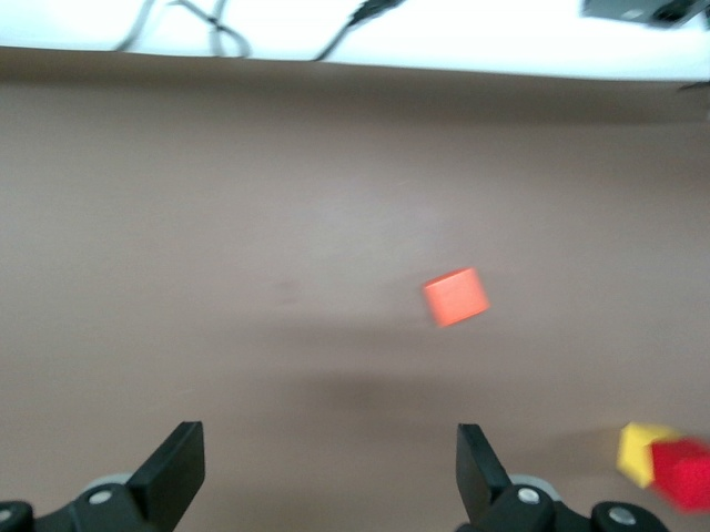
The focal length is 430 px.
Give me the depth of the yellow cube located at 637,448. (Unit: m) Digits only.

0.483

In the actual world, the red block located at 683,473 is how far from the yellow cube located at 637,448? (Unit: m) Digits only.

0.060

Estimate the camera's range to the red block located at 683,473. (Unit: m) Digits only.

0.424

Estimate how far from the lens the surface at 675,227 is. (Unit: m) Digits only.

0.493

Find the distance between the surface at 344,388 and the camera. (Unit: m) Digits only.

0.511

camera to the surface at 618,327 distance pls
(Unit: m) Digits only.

0.500

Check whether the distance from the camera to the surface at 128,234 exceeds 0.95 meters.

no

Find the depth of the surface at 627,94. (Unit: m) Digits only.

0.488

